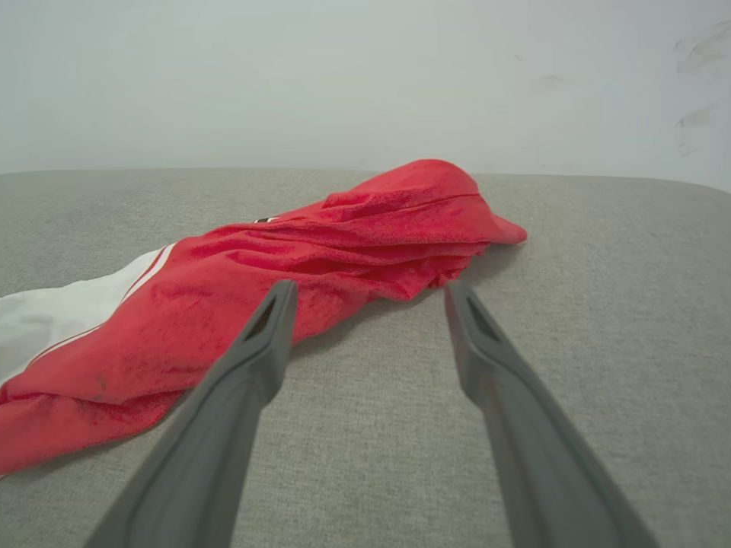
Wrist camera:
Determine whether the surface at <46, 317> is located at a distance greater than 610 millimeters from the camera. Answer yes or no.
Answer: no
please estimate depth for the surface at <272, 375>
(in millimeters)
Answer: 84 millimeters
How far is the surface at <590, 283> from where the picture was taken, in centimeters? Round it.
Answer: 27 centimeters
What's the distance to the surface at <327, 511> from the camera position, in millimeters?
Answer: 169 millimeters
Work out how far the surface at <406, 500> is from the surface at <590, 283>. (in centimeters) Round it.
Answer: 20 centimeters
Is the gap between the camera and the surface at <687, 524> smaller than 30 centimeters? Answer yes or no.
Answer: yes
